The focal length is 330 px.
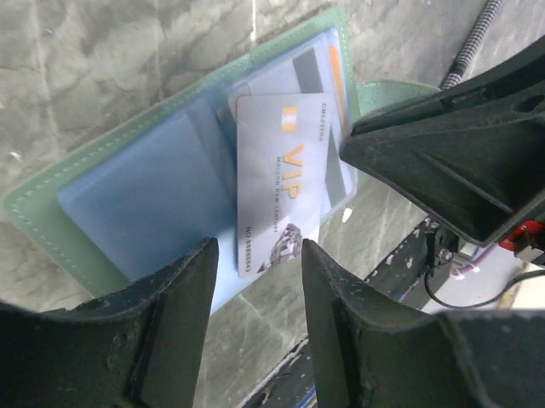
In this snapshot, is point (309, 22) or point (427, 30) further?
point (427, 30)

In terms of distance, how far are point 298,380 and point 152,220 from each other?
191 mm

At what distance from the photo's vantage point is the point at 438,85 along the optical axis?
0.797 ft

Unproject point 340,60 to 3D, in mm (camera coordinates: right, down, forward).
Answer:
(34, -73, 165)

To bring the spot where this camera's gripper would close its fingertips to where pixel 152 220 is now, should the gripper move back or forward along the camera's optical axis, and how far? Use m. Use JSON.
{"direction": "back", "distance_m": 0.022}

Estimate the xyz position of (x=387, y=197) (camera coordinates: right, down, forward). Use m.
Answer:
(0.087, -0.006, 0.248)

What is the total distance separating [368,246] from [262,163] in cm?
14.1

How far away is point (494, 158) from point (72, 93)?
0.528ft

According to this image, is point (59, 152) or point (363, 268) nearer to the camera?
point (59, 152)

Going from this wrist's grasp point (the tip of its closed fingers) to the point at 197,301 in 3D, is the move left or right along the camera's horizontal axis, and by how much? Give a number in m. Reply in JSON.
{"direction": "left", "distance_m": 0.027}

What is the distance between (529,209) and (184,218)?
13.9cm

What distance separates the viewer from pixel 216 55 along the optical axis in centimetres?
13.0

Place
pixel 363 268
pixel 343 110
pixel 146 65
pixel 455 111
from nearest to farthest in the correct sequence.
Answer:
pixel 146 65, pixel 455 111, pixel 343 110, pixel 363 268

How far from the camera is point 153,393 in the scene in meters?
0.075

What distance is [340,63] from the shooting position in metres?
0.165

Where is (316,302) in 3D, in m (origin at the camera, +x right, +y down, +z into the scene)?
(0.014, 0.029, 0.101)

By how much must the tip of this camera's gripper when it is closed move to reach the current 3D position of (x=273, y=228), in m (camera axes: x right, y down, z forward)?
(0.000, -0.008, 0.014)

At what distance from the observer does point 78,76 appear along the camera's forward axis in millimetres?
104

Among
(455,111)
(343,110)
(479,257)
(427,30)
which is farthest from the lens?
(479,257)

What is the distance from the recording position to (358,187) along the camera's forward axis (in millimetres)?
219

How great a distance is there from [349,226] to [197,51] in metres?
0.150

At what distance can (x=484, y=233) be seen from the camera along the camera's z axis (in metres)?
0.152

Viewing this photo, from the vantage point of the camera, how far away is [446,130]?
140 mm

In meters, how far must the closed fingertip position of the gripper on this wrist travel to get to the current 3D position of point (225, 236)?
0.023

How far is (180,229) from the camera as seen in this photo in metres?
0.136

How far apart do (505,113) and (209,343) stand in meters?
0.173
